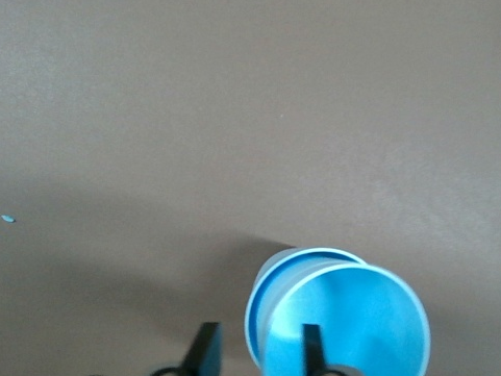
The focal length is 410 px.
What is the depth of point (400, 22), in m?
0.290
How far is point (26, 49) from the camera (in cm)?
25.7
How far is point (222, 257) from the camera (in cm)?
27.6
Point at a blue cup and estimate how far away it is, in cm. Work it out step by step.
Position in the image: (371, 318)
Edges: (250, 353), (413, 293)
Size in the image = √((413 - 250)² + (353 - 293)²) = 174 px
Actual size ≈ 10.0 cm
Depth = focal length · actual size / size in the image = 410 · 10.0 / 174 = 23.6 cm
